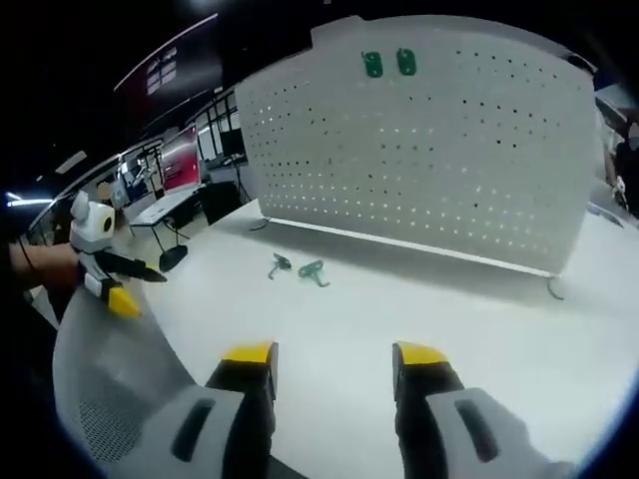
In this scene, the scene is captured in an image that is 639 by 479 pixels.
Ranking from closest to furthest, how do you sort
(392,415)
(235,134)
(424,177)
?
(392,415) → (424,177) → (235,134)

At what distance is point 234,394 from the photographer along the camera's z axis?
0.052 metres

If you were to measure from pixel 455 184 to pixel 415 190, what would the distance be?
6.6cm

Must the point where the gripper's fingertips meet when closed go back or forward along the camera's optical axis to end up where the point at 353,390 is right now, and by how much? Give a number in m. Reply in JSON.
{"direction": "forward", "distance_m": 0.048}

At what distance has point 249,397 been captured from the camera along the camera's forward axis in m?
0.054

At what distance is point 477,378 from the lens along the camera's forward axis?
151 mm

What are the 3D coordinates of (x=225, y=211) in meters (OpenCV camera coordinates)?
(-1.356, -0.429, 2.405)

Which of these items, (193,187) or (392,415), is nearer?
(392,415)

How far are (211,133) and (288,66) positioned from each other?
5.634 m

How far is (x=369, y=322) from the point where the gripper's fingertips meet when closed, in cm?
13.2

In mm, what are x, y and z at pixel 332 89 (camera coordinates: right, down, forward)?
(1, -255, 277)

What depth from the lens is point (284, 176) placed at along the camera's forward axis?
43.8 cm

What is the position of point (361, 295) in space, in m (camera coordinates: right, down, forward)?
(0.042, 0.072, 0.289)

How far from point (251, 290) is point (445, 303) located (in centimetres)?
29.8

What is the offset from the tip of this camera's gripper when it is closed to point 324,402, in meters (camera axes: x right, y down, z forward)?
(-0.019, 0.102, 0.040)

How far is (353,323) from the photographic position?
25.1 cm

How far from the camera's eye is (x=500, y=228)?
254 mm

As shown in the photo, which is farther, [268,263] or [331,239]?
[331,239]

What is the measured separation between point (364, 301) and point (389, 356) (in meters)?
0.090

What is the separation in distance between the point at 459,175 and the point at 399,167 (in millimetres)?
95

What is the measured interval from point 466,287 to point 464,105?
262 millimetres

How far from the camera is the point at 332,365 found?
0.204 metres

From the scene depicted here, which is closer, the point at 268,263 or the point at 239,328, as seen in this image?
the point at 239,328

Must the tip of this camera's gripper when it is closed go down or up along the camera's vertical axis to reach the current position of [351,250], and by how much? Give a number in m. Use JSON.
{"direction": "up", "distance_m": 0.044}

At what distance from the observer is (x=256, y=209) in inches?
25.81

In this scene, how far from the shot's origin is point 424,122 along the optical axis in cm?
24.2

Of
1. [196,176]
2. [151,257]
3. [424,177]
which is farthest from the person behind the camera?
[151,257]
